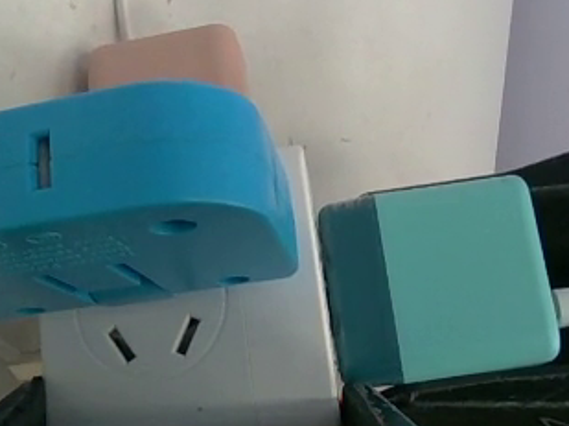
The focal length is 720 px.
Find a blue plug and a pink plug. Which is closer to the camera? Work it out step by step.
Blue plug: pixel (61, 201), depth ≈ 9.1 cm
Pink plug: pixel (172, 59), depth ≈ 18.2 cm
Compare the depths: 9.1 < 18.2
Closer to the camera: blue plug
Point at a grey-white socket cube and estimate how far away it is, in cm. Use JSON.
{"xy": [190, 358], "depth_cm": 13.9}
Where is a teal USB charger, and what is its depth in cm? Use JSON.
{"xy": [441, 275], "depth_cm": 14.8}
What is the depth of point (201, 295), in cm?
14.1
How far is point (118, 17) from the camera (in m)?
0.204
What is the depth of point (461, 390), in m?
0.152
